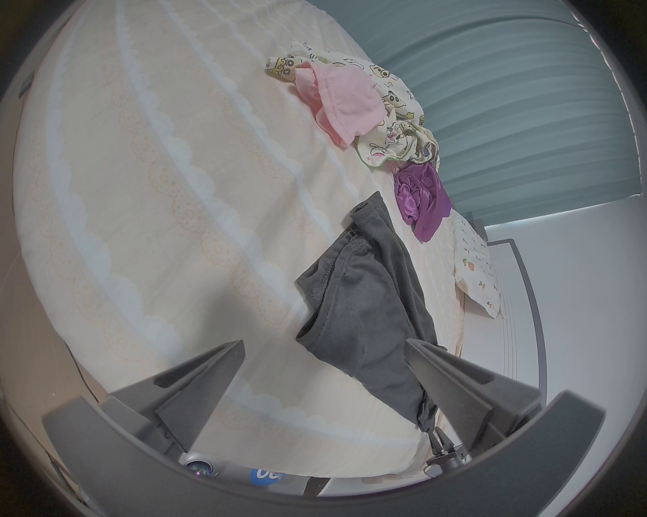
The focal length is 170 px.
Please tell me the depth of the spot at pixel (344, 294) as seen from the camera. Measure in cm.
15.8

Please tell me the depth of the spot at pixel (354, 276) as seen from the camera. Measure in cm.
17.3

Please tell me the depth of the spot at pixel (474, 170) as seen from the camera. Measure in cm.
105.2

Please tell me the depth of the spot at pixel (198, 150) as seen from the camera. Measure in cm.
9.7

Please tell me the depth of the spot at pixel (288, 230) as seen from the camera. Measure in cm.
14.4

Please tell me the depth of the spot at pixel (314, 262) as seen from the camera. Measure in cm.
15.8

